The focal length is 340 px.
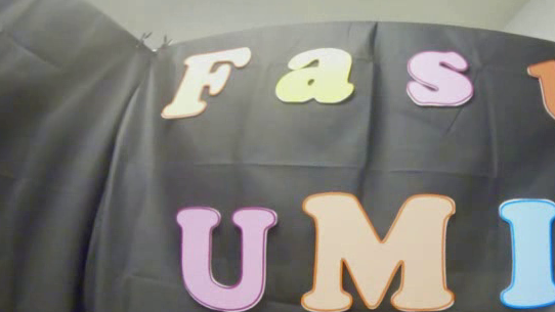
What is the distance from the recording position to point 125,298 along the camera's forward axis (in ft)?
2.802

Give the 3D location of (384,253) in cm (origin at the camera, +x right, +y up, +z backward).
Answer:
(23.5, -24.6, -68.8)

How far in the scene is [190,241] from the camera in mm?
863

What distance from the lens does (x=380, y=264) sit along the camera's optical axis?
0.680 m

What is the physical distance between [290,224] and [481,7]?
2044 mm

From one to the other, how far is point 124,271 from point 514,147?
1173 millimetres

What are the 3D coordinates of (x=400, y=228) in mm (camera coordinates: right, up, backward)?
(276, -184, -701)

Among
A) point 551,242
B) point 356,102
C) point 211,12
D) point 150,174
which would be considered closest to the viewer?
point 551,242

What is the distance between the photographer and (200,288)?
2.624 ft

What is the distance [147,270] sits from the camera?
2.850 feet

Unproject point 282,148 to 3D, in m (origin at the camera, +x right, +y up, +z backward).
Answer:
(0.011, 0.022, -0.898)

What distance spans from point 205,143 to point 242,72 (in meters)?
0.304

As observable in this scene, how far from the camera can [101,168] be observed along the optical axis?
3.455ft

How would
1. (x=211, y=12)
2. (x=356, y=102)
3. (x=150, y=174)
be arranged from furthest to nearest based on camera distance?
(x=211, y=12), (x=150, y=174), (x=356, y=102)

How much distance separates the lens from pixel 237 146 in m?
0.951

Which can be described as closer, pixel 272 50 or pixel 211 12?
pixel 272 50

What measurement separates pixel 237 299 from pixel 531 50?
4.132 feet

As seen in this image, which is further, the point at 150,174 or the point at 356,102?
the point at 150,174

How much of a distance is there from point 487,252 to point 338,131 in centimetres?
51.2

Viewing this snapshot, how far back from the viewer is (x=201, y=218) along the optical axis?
881mm

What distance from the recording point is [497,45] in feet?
2.919

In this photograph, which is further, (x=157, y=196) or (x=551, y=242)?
(x=157, y=196)

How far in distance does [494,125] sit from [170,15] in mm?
2110
